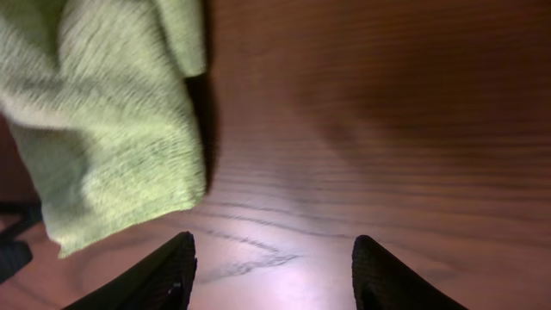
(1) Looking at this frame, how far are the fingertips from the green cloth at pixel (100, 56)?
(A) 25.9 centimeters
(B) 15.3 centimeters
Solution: B
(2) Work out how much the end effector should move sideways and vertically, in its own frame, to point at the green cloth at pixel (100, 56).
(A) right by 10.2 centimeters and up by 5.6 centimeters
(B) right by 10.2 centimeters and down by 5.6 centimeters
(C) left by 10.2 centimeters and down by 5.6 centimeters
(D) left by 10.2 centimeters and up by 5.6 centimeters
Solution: D
